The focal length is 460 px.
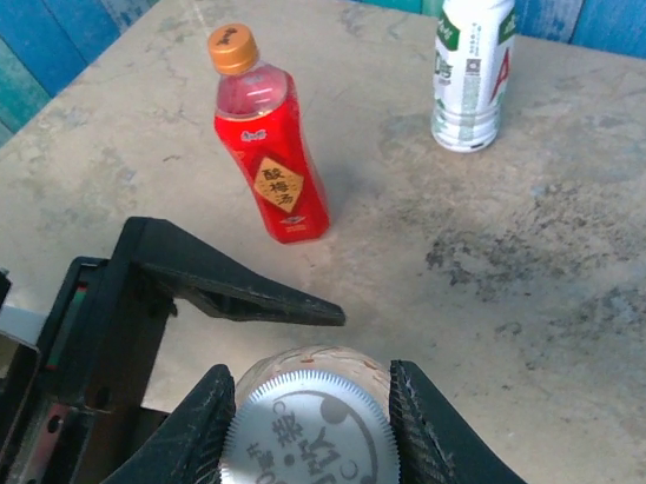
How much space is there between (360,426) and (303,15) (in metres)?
0.665

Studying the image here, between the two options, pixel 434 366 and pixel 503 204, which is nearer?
pixel 434 366

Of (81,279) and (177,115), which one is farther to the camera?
(177,115)

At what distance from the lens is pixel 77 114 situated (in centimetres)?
62.2

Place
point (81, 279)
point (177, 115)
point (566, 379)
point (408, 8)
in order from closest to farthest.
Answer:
point (81, 279) → point (566, 379) → point (177, 115) → point (408, 8)

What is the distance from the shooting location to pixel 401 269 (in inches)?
16.79

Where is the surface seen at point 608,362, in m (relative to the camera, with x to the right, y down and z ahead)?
(0.218, 0.092, 0.360)

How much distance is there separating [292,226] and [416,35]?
1.070ft

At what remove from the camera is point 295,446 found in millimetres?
81

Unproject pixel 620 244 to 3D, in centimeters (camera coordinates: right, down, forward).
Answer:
(25.7, 0.2, 40.3)

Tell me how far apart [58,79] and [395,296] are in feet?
2.122

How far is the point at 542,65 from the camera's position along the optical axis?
0.521 meters

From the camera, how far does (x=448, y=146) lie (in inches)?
18.60

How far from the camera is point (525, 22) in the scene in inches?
21.87

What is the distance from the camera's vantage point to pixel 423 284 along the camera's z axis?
1.364ft

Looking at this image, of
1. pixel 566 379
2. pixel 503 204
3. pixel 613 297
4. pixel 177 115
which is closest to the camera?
pixel 566 379

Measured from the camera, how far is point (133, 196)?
0.528 metres

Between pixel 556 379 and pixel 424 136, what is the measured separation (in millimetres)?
269

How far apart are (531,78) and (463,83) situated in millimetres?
165

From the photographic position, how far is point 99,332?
155mm

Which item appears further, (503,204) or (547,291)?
(503,204)

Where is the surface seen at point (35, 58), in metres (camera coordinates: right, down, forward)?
(-0.433, -0.277, 0.669)
